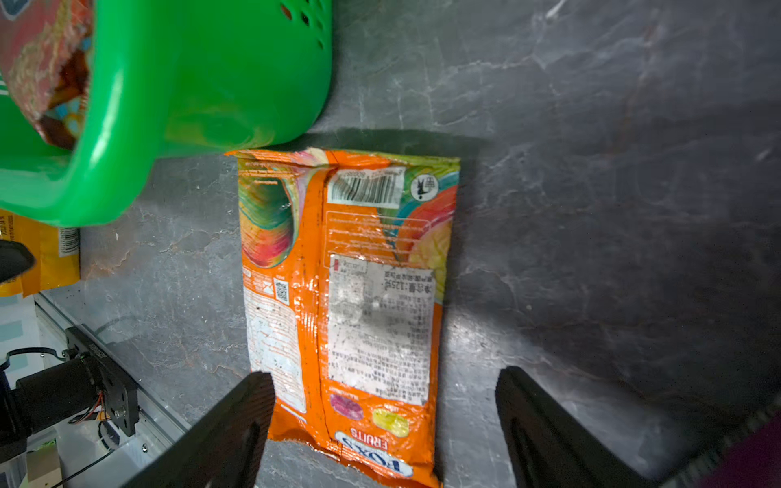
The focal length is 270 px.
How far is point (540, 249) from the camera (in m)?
0.105
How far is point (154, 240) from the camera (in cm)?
25.5
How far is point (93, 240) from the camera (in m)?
0.329
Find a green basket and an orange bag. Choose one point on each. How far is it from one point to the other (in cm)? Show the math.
Green basket: pixel (212, 75), depth ≈ 8.4 cm
Orange bag: pixel (348, 217), depth ≈ 12.1 cm
Gap in the image plane ≈ 5.3 cm
Depth gap = 12.1 - 8.4 = 3.7 cm
Straight-line distance = √(gap in the image plane² + depth gap²) = √(5.3² + 3.7²) = 6.5 cm
